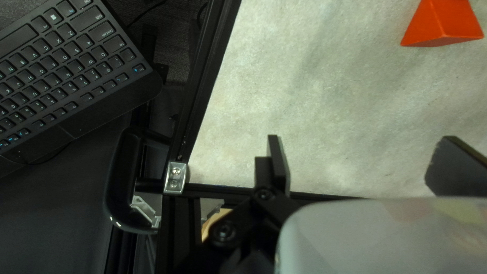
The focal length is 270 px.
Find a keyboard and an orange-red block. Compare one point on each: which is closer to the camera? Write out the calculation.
Keyboard: at (75, 67), depth ≈ 35.6 cm
Orange-red block: at (444, 25), depth ≈ 20.3 cm
Comparison: 20.3 < 35.6
Closer to the camera: orange-red block
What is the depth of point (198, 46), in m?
0.215
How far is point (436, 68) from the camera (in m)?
0.268
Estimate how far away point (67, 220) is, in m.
0.602
